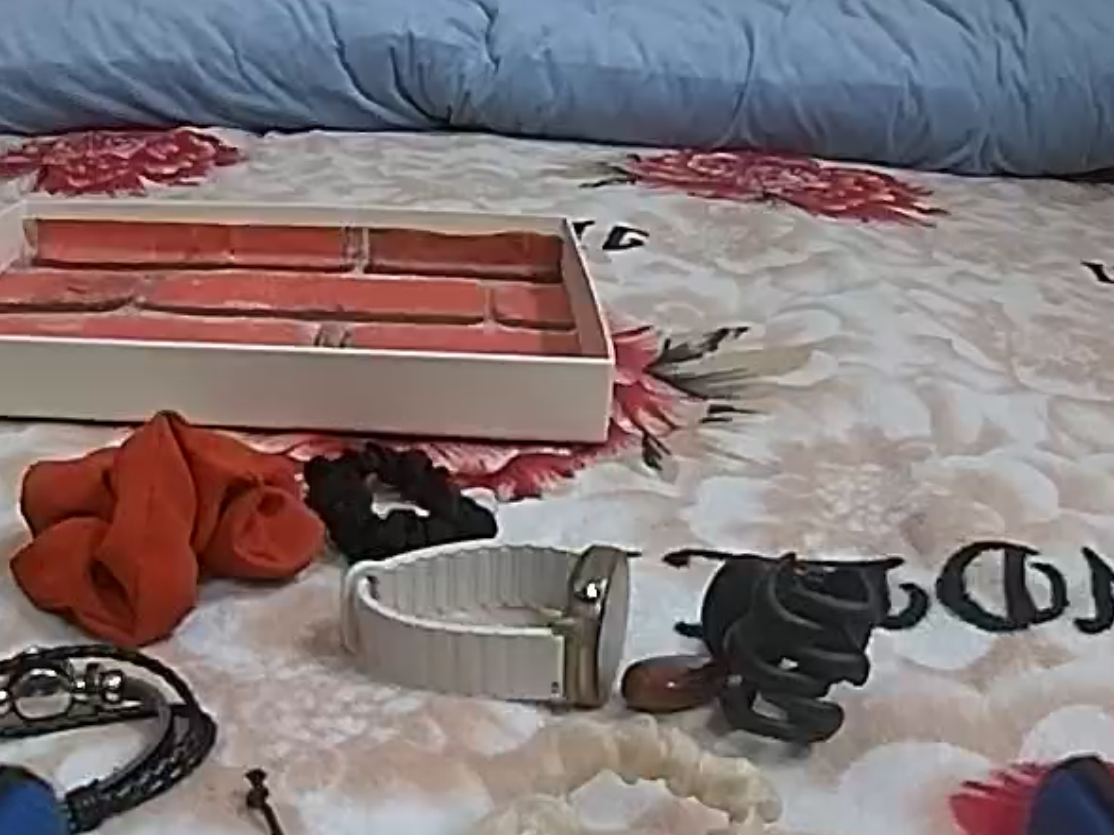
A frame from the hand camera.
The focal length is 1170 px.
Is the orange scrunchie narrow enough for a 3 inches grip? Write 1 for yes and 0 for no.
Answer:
1
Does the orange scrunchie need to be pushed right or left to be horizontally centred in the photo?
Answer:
right
